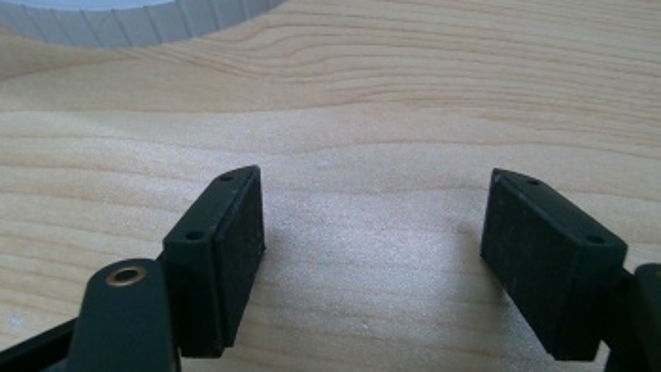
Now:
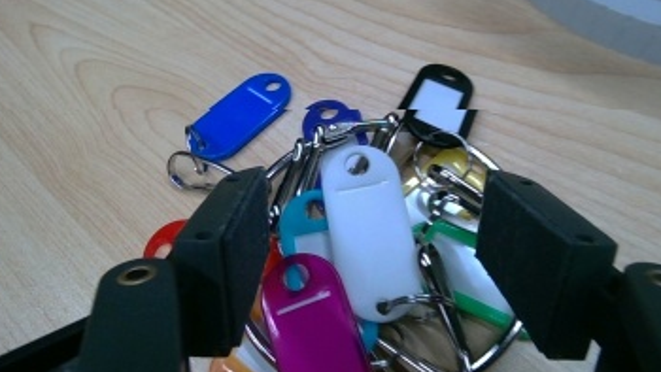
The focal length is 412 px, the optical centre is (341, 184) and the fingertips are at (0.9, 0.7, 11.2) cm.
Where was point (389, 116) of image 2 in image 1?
out of view
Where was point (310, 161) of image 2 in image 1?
out of view
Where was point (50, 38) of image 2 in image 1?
out of view
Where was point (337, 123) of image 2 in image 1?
out of view
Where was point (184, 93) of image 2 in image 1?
out of view
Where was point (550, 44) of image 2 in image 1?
out of view
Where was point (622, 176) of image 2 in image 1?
[5, 189]
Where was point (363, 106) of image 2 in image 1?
out of view
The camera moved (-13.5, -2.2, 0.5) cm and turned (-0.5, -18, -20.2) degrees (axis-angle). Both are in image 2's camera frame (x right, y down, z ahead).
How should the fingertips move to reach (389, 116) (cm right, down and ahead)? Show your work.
In image 1: out of view, so can't triangulate
Estimated depth ≈ 13.6 cm
Right of the camera = (x − centre x) × depth / focal length = (389 − 341) × 13.6 / 412 = 1.6 cm
Down from the camera = (y − centre y) × depth / focal length = (116 − 184) × 13.6 / 412 = -2.2 cm
Offset = (right, down, depth) − fingertips = (1.6, -2.2, 13.6) − (0.9, 0.7, 11.2) = (0.7, -2.9, 2.4) cm
If I closed now, would that point be between the fingertips? no
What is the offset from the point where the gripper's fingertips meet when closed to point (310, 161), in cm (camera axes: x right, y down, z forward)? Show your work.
In image 1: out of view, so can't triangulate
Estimated depth ≈ 12.7 cm
Right of the camera = (x − centre x) × depth / focal length = (310 − 341) × 12.7 / 412 = -1.0 cm
Down from the camera = (y − centre y) × depth / focal length = (161 − 184) × 12.7 / 412 = -0.7 cm
Offset = (right, down, depth) − fingertips = (-1.0, -0.7, 12.7) − (0.9, 0.7, 11.2) = (-1.9, -1.4, 1.5) cm
If I closed now, would that point be between the fingertips? no
